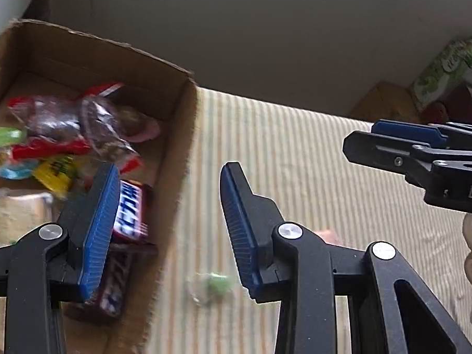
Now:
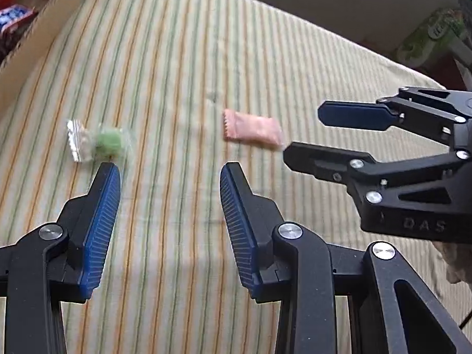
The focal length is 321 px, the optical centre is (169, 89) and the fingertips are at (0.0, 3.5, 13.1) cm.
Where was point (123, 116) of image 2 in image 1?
[224, 261]
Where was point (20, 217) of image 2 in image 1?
[161, 352]
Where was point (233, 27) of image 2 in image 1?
[293, 149]
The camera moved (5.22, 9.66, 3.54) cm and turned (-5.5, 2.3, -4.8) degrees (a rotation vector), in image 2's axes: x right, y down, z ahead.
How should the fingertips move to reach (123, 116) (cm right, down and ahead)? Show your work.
Match in image 1: (224, 261)
Lens distortion: too large to triangulate
Estimated depth ≈ 20.0 cm
Right of the camera = (x − centre x) × depth ÷ focal length = (123 − 169) × 20.0 ÷ 321 = -2.9 cm
Down from the camera = (y − centre y) × depth ÷ focal length = (116 − 89) × 20.0 ÷ 321 = 1.7 cm
Offset = (right, down, depth) − fingertips = (-2.9, 1.7, 20.0) − (0.0, 3.5, 13.1) = (-2.9, -1.8, 6.9) cm
Would the fingertips close on that exact spot? no
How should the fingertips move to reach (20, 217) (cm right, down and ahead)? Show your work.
Match in image 1: (161, 352)
Lens distortion: too large to triangulate
Estimated depth ≈ 14.7 cm
Right of the camera ≈ -7.9 cm
Down from the camera ≈ 6.8 cm
Offset = (right, down, depth) − fingertips = (-7.9, 6.8, 14.7) − (0.0, 3.5, 13.1) = (-7.9, 3.3, 1.6) cm
Would the fingertips close on that exact spot? no
